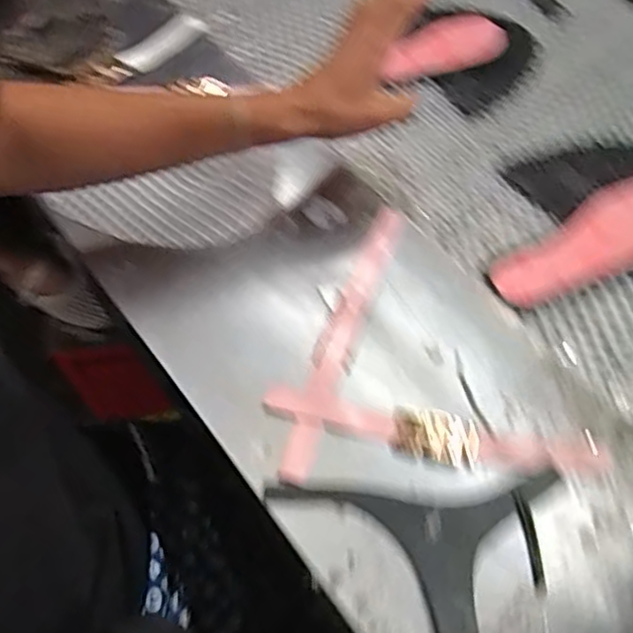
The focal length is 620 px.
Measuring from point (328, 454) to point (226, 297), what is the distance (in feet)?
0.527

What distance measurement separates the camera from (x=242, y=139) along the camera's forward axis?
1.630 feet

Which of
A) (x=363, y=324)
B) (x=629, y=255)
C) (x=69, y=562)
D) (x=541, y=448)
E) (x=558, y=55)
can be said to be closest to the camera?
(x=69, y=562)

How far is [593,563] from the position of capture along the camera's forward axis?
1.337ft

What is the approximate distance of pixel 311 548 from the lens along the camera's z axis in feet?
1.338

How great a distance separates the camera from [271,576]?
21.11 inches

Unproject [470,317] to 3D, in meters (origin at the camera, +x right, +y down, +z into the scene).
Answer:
(0.125, 0.001, 0.501)

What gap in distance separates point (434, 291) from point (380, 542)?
0.209 m

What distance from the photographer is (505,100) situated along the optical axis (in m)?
0.683

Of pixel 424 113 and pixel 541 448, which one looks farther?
pixel 424 113

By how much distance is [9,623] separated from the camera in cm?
32.0

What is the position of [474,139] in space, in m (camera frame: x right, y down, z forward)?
(0.164, -0.184, 0.645)

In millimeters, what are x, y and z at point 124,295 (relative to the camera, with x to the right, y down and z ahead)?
(-156, -17, 513)

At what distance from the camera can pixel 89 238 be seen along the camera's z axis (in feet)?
1.790

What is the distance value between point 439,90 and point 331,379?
371mm

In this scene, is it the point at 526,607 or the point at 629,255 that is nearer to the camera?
the point at 526,607

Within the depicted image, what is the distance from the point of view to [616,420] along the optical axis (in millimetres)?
455

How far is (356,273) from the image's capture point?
52.7cm

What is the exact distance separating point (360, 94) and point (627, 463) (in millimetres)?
347

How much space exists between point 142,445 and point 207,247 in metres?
0.189

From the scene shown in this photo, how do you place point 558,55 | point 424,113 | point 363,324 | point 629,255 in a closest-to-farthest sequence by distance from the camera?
point 363,324
point 629,255
point 424,113
point 558,55

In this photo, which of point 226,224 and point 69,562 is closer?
point 69,562

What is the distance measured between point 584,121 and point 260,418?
487 mm
